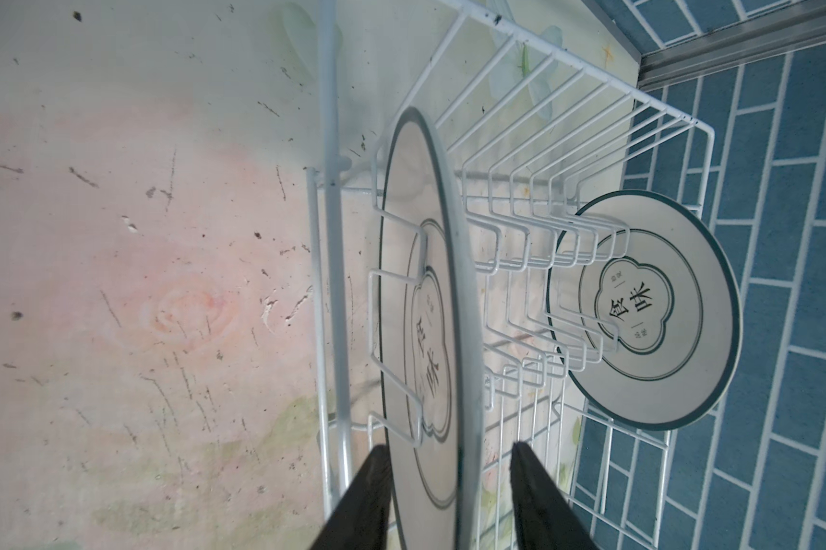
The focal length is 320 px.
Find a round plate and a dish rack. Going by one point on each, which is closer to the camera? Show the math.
Round plate: at (661, 295), depth ≈ 25.1 cm
Dish rack: at (532, 165), depth ≈ 32.1 cm
Comparison: 25.1 < 32.1
Answer: round plate
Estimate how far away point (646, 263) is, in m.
0.263
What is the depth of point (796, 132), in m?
0.362
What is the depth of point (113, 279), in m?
0.153
